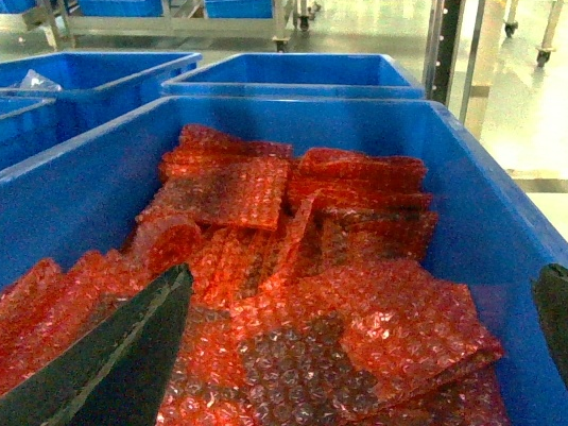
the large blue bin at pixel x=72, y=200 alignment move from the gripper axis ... Left: 21.3 cm, then down: 11.6 cm
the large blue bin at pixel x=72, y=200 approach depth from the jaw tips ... 20.8 cm
